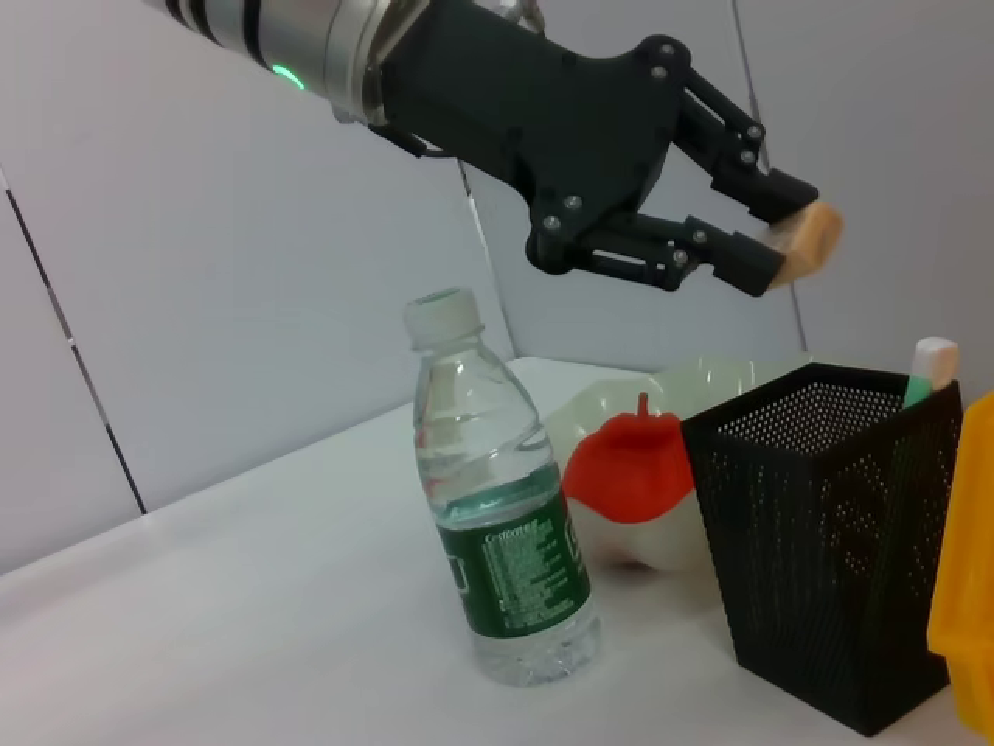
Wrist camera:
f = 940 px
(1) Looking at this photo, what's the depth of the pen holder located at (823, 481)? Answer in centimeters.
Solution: approx. 31.0 centimeters
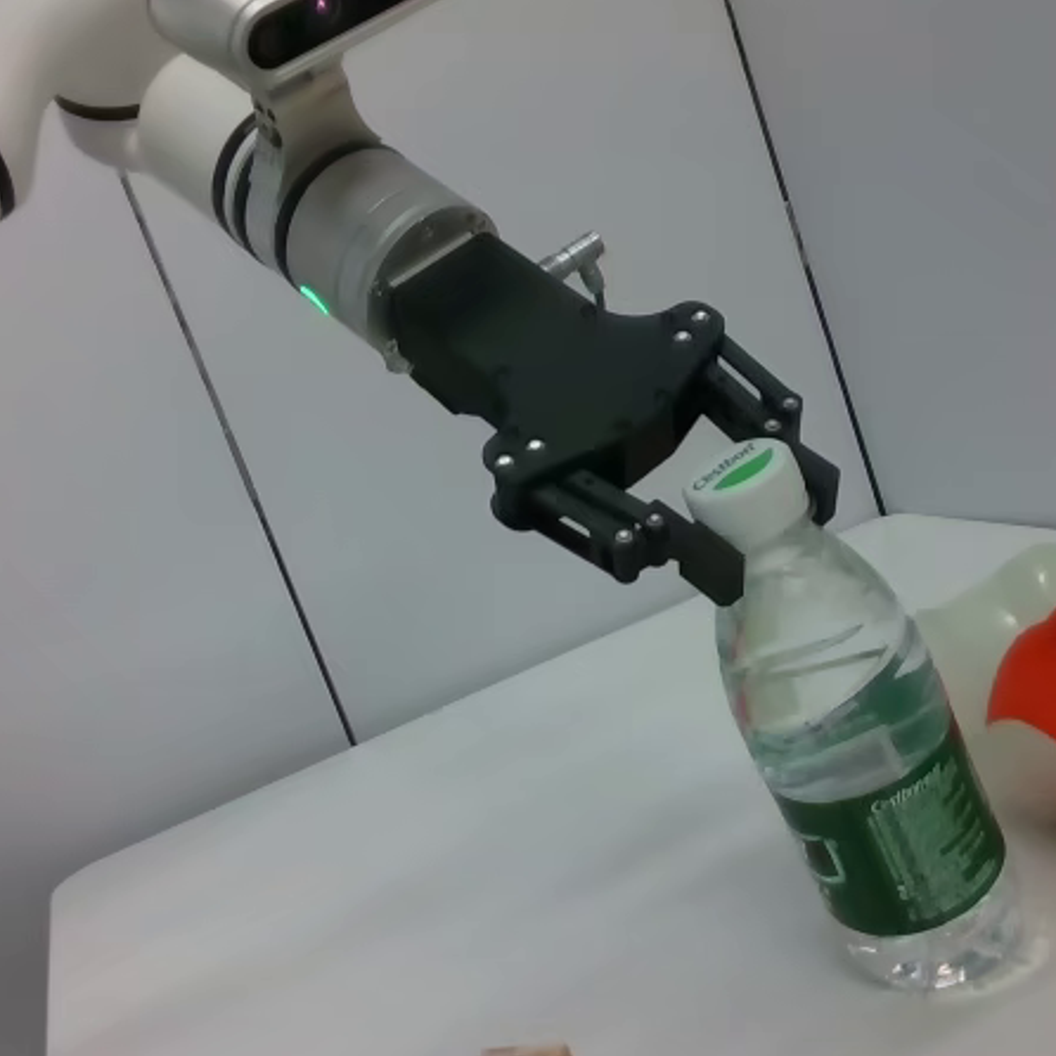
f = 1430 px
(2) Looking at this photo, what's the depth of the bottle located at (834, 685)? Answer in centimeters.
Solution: approx. 40.8 centimeters
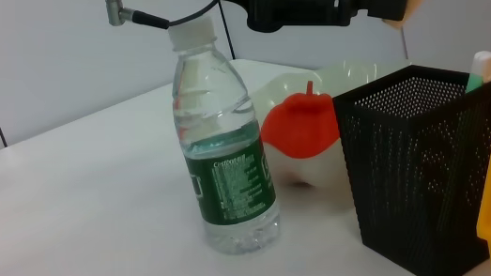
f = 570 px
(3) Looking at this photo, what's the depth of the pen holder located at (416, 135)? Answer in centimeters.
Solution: approx. 31.4 centimeters
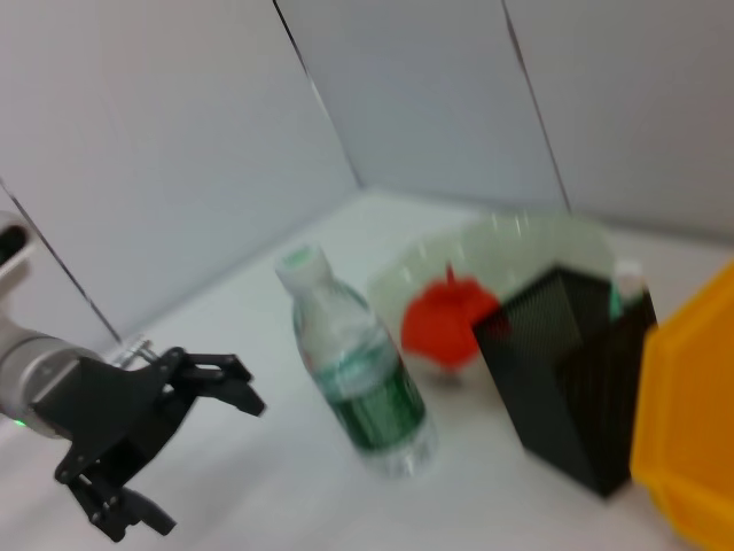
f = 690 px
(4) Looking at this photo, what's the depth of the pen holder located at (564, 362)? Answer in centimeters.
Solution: approx. 35.2 centimeters
